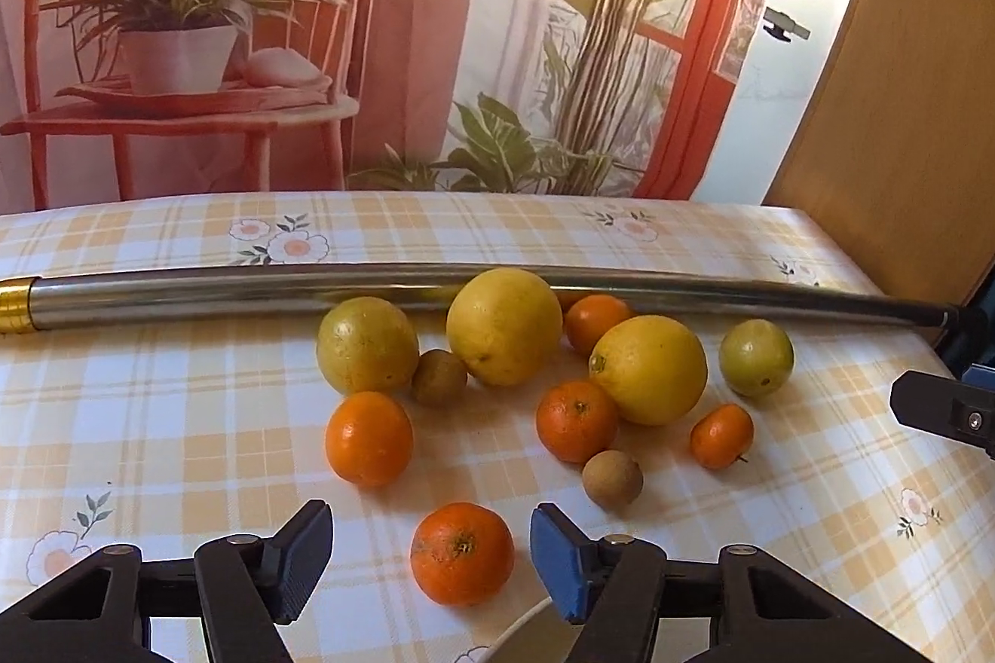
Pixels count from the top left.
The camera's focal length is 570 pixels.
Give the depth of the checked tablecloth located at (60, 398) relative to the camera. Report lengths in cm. 23.5 centimetres
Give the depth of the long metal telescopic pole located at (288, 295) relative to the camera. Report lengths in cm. 27.9 centimetres
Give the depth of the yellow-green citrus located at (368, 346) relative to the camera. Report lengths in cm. 23.8 centimetres
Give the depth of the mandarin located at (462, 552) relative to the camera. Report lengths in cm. 19.0 centimetres
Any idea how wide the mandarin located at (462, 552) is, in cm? 3.8 centimetres
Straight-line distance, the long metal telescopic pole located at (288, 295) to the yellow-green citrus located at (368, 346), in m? 0.068 metres
